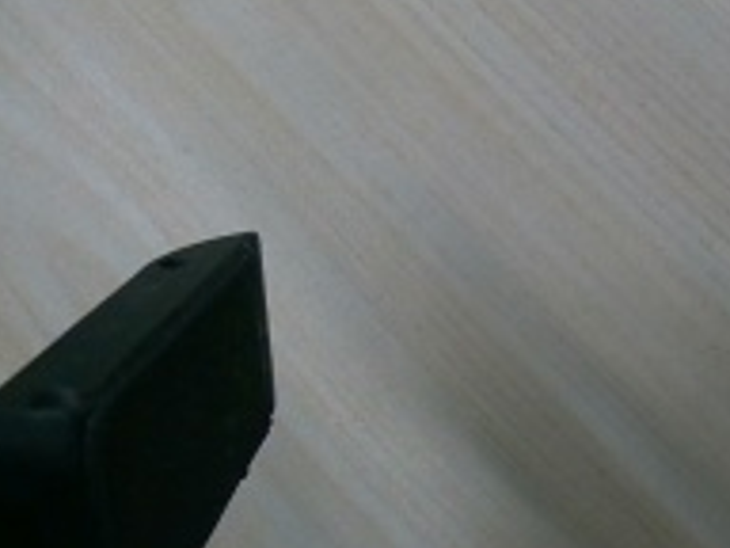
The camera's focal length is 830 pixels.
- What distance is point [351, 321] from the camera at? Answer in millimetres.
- 142 mm from the camera.
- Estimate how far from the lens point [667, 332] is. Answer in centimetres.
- Looks like 12.8 cm.
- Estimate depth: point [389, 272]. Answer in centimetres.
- 14.0 cm or so.
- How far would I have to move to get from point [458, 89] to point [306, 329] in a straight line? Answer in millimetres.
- Estimated: 48 mm.
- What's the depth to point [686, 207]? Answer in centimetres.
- About 12.7 cm from the camera.
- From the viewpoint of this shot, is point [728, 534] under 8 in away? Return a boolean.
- True
